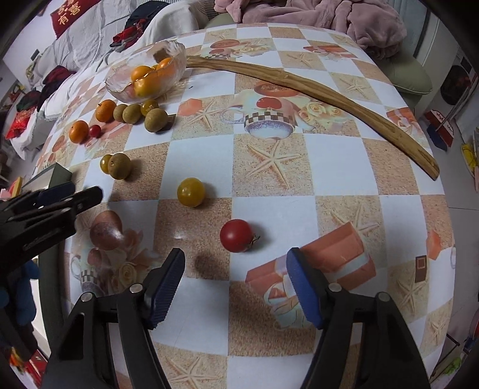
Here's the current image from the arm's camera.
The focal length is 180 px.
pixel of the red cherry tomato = (x=236, y=236)
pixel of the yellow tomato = (x=190, y=192)
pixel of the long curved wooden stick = (x=329, y=95)
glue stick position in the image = Not in frame.
